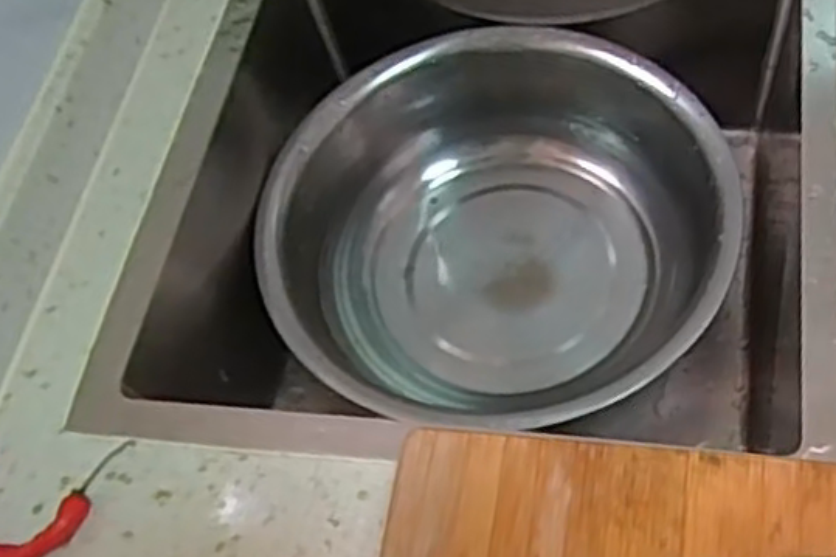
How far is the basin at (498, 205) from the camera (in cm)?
74.3
